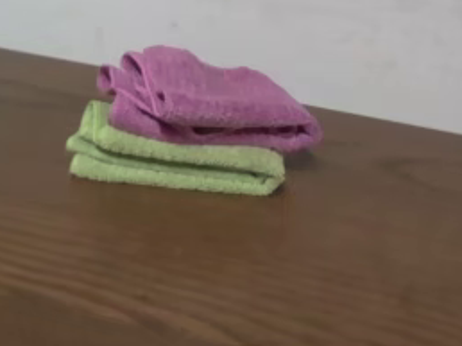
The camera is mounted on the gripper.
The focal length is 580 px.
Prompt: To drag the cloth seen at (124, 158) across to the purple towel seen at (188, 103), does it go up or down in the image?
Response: up

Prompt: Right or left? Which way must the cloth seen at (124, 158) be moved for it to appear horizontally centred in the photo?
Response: right

